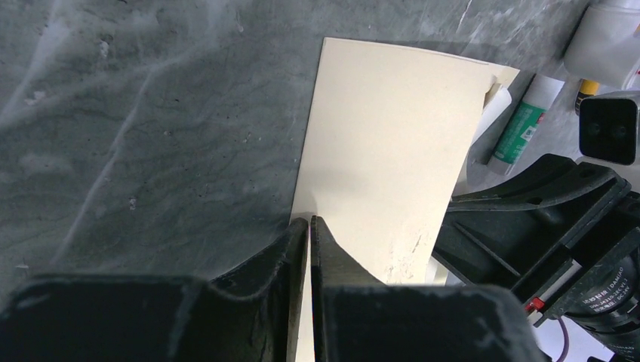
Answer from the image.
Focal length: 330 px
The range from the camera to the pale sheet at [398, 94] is 0.140 m.
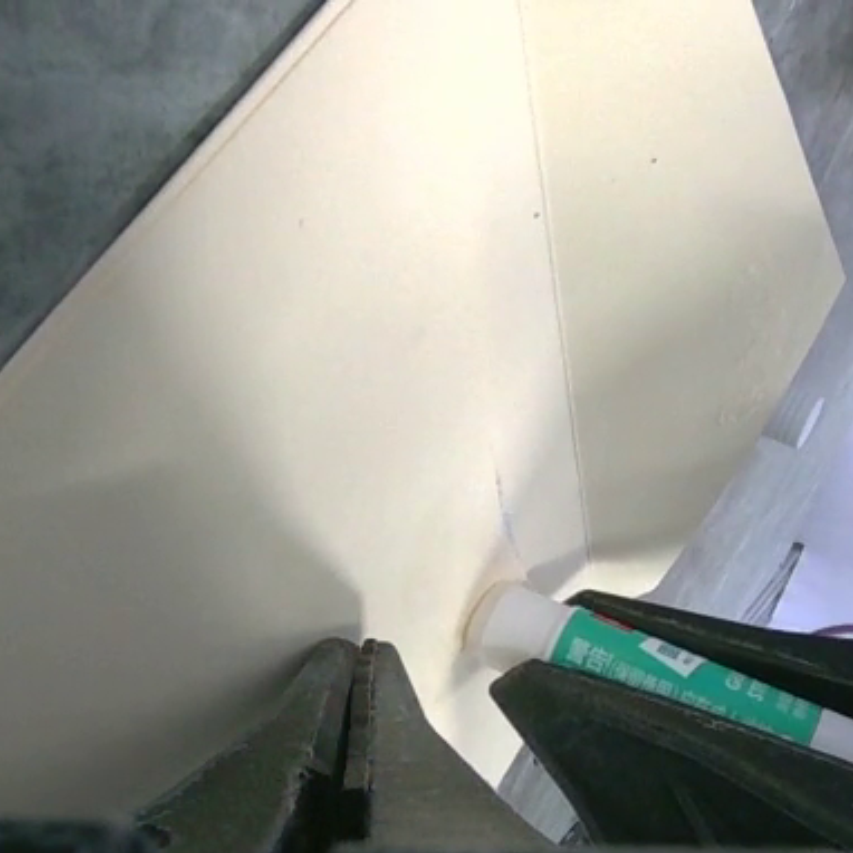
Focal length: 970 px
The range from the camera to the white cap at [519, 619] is 0.185 m.
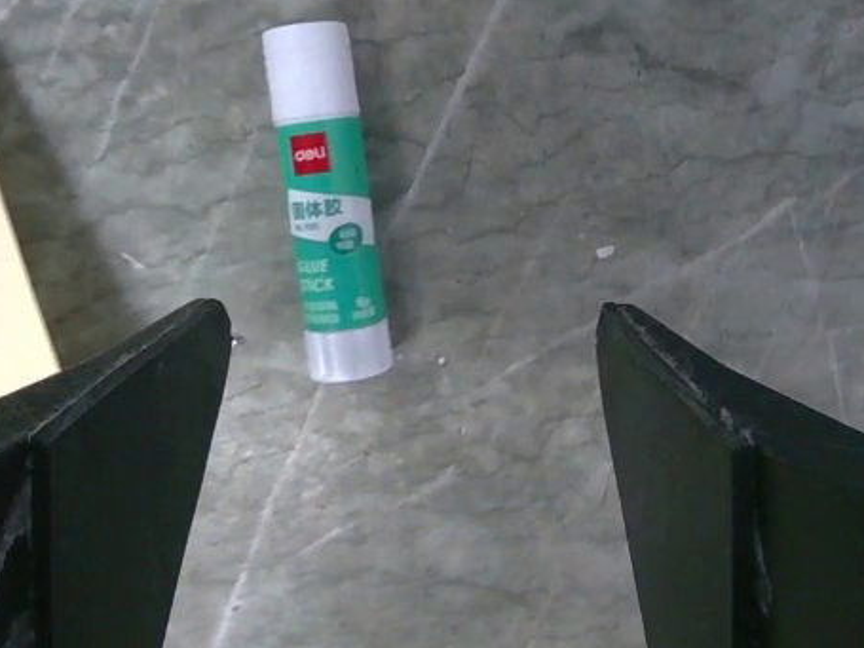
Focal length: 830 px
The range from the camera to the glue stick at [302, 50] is 0.181 m.
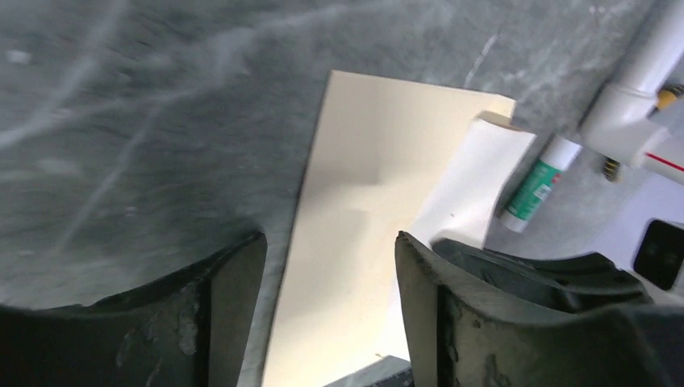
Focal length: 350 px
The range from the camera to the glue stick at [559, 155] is 0.255 m.
